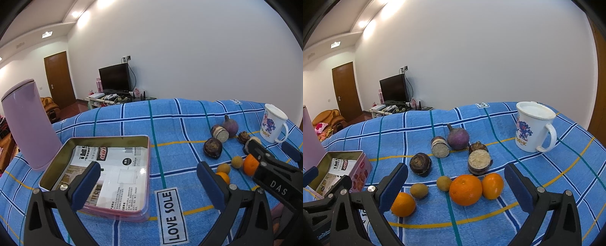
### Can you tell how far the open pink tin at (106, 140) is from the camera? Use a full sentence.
The estimated depth of the open pink tin at (106, 140) from the camera is 241 mm.

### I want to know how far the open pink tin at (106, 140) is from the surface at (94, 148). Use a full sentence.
In the real scene, the open pink tin at (106, 140) and the surface at (94, 148) are separated by 48 mm, point to point.

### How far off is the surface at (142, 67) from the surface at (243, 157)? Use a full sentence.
The real-world distance between the surface at (243, 157) and the surface at (142, 67) is approximately 1622 mm.

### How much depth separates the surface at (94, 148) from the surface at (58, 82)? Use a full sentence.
The distance from the camera to the surface at (58, 82) exceeds that to the surface at (94, 148) by 2624 mm.

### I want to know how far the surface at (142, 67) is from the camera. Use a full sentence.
The picture puts the surface at (142, 67) at a depth of 1477 mm.

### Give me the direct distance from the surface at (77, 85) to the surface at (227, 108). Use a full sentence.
The Euclidean distance from the surface at (77, 85) to the surface at (227, 108) measures 4152 mm.

